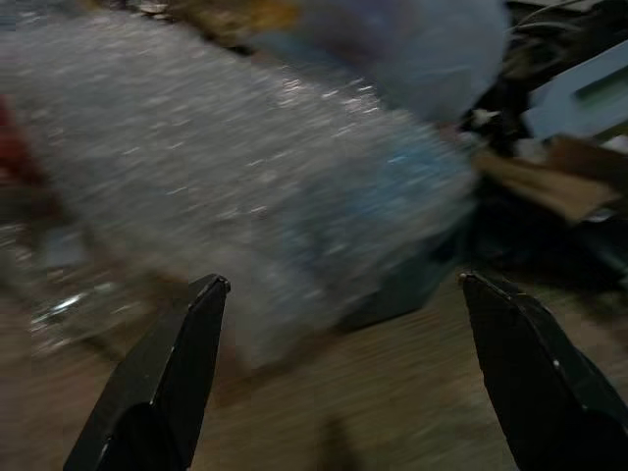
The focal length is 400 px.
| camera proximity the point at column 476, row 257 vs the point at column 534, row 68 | point at column 476, row 257 |
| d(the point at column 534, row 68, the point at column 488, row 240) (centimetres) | 20.6 |
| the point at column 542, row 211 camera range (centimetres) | 23.1 |
